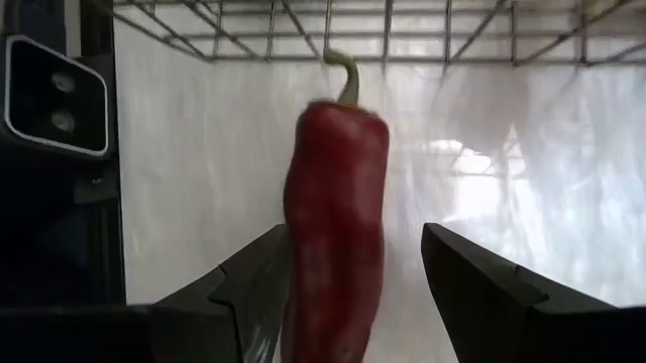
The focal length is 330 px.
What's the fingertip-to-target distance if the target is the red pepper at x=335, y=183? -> 2 centimetres
